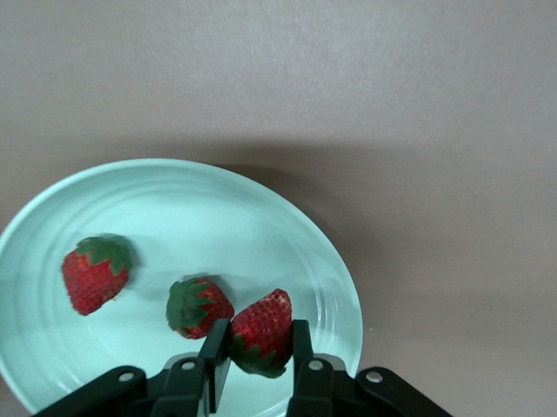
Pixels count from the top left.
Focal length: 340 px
Tell me the distance between the mint plate near column 287, row 225 and point column 270, row 89. [meters]
Answer:
0.069 m
So how far away from us is the mint plate near column 287, row 225 in this picture? [meters]
Answer:
0.176 m
depth of point column 101, row 53
[meters]
Answer:
0.161 m
